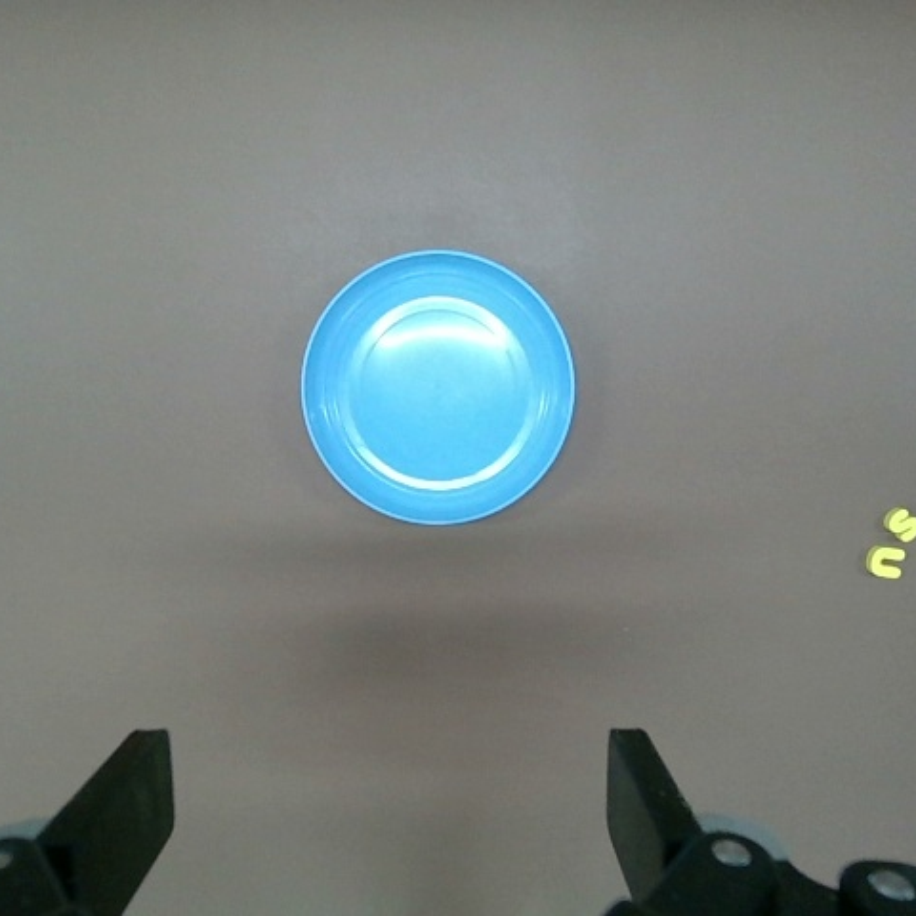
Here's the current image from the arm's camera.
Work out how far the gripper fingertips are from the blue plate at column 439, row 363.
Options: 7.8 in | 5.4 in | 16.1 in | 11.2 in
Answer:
16.1 in
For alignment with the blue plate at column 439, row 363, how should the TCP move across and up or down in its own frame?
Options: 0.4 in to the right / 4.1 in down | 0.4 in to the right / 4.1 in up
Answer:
0.4 in to the right / 4.1 in up
